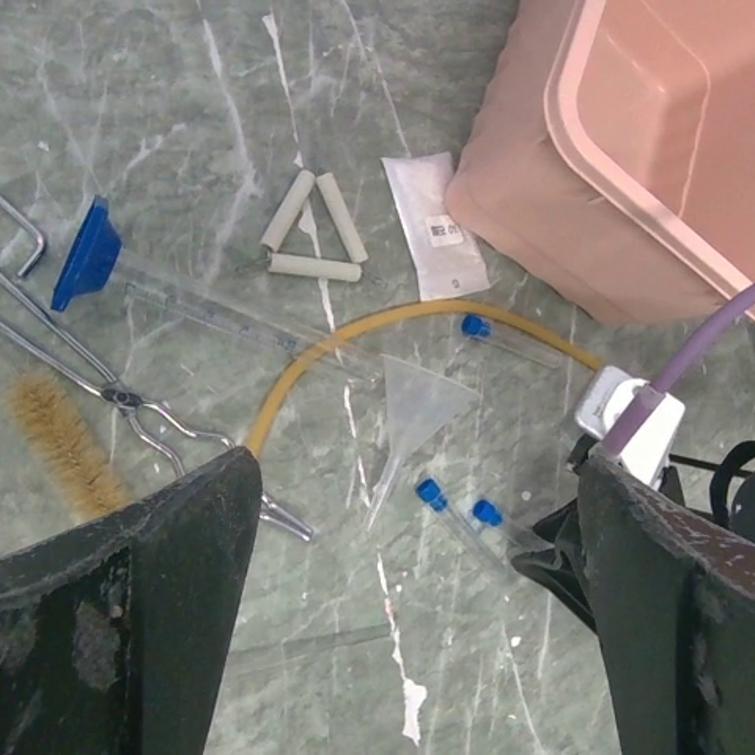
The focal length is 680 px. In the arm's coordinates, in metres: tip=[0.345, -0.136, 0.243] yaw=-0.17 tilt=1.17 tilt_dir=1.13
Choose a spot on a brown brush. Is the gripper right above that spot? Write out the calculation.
Brown brush: pixel (46, 416)
Spot straight below the gripper: (181, 490)
Error right in the picture: about -0.065 m
Error up in the picture: about 0.029 m
Picture right, in the arm's axes = (cos(yaw), sin(yaw)) = (cos(-0.17), sin(-0.17)) = (0.986, -0.169)
Picture up, in the arm's axes = (-sin(yaw), cos(yaw)) = (0.169, 0.986)
Move = error right * picture right + error up * picture up = -0.065 * (0.986, -0.169) + 0.029 * (0.169, 0.986) = (-0.059, 0.040) m
Target = tip + move = (0.345, -0.136) + (-0.059, 0.040) = (0.286, -0.096) m
Distance to move = sqrt((-0.059)^2 + 0.040^2) = 0.071 m
Lined up (within 0.02 m)? 0.071 >= 0.02, so no
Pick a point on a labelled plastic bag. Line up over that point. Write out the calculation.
Labelled plastic bag: pixel (444, 247)
Spot straight below the gripper: (181, 490)
Error right in the picture: about 0.150 m
Error up in the picture: about 0.163 m
Picture right, in the arm's axes = (cos(yaw), sin(yaw)) = (cos(-0.17), sin(-0.17)) = (0.986, -0.169)
Picture up, in the arm's axes = (-sin(yaw), cos(yaw)) = (0.169, 0.986)
Move = error right * picture right + error up * picture up = 0.150 * (0.986, -0.169) + 0.163 * (0.169, 0.986) = (0.175, 0.135) m
Target = tip + move = (0.345, -0.136) + (0.175, 0.135) = (0.520, -0.001) m
Distance to move = sqrt(0.175^2 + 0.135^2) = 0.221 m
Lined up before moving (within 0.02 m)? 0.221 >= 0.02, so no
